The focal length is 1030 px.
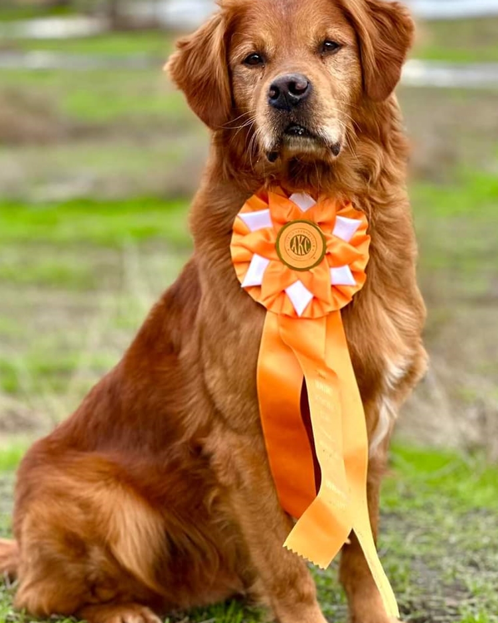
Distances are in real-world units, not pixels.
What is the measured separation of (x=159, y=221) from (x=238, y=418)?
7731 mm

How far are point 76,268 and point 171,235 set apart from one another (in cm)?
114

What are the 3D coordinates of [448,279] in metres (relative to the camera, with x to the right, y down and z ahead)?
(1.58, -0.25, 8.08)

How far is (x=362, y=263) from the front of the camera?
342 centimetres

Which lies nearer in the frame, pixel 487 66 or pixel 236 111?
pixel 236 111

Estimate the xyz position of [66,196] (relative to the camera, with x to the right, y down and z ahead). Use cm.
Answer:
(-216, -136, 1219)

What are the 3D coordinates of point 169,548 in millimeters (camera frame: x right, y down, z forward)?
(-285, 852, 3720)

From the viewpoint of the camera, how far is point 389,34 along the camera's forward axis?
3.45 metres

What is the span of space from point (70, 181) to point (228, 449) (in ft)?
31.8

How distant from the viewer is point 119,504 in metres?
3.68

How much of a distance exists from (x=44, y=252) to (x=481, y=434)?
6022 millimetres

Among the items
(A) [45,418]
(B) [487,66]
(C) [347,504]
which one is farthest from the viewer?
(B) [487,66]

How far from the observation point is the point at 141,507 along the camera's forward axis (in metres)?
3.67

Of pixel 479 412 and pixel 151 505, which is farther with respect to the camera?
pixel 479 412

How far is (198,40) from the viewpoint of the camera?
11.6 feet

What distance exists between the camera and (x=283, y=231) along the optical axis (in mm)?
3445

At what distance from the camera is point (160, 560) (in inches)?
146

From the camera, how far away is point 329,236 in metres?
3.45

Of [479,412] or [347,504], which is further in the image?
[479,412]

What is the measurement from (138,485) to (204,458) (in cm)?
28

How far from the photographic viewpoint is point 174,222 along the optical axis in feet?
35.7

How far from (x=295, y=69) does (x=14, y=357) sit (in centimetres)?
474

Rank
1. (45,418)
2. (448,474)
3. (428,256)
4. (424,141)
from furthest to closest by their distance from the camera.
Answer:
(424,141)
(428,256)
(45,418)
(448,474)
